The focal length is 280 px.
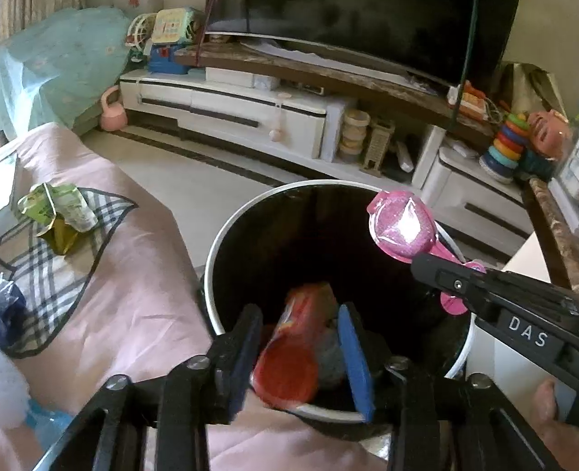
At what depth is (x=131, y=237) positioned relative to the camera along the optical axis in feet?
0.692

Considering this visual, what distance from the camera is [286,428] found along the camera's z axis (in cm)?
13.0

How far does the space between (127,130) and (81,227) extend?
4.682ft

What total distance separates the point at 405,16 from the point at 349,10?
0.200 m

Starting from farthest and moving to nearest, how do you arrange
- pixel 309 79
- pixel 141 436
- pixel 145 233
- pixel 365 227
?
1. pixel 309 79
2. pixel 365 227
3. pixel 145 233
4. pixel 141 436

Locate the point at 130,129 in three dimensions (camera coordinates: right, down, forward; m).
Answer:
(-0.887, -0.589, 1.297)

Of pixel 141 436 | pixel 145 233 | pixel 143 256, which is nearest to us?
pixel 141 436

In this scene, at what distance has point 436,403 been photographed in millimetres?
63

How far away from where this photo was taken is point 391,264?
269 mm

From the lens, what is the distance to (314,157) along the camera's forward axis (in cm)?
99.5

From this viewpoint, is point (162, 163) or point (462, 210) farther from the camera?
point (162, 163)

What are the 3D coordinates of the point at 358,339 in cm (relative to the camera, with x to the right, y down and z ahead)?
(2.3, 3.5, 8.9)

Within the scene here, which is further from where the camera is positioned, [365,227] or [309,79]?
[309,79]

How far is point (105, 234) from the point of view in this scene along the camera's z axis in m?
0.208

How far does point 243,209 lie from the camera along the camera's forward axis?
0.218 metres

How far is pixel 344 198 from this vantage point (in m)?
0.257

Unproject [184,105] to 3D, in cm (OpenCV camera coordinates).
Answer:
(-46.6, -57.1, 108.2)

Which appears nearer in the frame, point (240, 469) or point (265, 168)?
point (240, 469)

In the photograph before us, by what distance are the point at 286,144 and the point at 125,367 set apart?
964mm

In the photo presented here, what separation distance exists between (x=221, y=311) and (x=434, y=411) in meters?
0.138

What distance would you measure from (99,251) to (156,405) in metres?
0.183

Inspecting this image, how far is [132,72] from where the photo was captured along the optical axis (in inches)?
45.10

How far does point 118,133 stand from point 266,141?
91.8 cm
